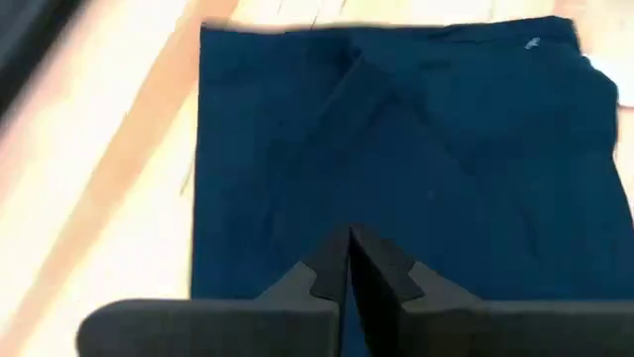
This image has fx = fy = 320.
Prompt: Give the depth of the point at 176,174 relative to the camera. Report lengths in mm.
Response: 169 millimeters

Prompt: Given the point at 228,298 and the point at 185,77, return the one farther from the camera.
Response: The point at 185,77

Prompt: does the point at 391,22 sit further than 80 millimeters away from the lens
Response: Yes

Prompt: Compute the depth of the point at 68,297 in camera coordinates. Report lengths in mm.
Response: 150 millimeters

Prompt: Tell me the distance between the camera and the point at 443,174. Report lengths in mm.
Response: 180 millimeters

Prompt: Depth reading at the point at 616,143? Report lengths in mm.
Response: 196 millimeters

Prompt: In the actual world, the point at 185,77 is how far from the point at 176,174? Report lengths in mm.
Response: 57 millimeters

